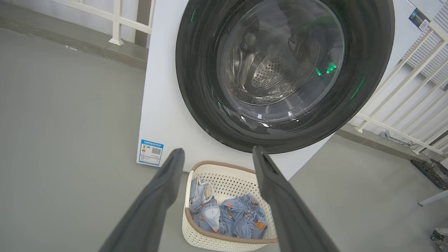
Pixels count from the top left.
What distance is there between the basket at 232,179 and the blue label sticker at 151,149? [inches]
11.2 inches

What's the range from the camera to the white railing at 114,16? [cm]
104.5 centimeters

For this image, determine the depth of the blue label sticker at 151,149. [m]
0.537 meters

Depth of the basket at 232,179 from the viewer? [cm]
59.7 centimeters

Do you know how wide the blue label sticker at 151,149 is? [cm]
6.6 centimeters

